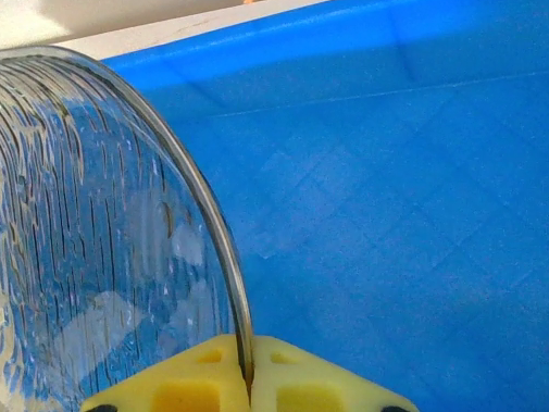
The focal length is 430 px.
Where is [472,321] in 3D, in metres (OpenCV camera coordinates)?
(0.115, 0.067, 0.256)

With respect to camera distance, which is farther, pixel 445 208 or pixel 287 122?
pixel 287 122

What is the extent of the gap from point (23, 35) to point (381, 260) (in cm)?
51.4

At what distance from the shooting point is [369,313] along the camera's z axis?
0.28 meters

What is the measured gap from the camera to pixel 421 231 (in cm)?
27.7

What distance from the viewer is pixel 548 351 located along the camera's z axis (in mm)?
238

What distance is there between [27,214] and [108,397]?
3.78 inches

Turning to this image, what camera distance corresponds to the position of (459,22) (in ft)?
0.74

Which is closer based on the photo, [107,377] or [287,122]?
[107,377]

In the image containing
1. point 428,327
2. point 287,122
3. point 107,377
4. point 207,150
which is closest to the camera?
point 107,377

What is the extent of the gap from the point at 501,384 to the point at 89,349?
0.22 m

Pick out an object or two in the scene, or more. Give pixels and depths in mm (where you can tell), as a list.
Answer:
- clear ribbed plate [61,238]
- bin [420,206]: 281 mm

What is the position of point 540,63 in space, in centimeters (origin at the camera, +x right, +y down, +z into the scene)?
(15.3, -8.2, 25.5)

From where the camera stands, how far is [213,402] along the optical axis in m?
0.07

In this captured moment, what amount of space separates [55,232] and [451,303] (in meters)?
0.22

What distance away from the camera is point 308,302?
301 millimetres

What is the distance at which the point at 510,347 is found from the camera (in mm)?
245

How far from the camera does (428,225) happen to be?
10.86 inches
